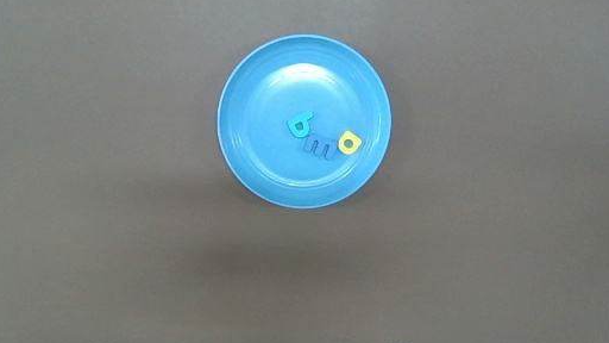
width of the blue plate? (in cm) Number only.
19.5

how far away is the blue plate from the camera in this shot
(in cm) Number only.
53.8

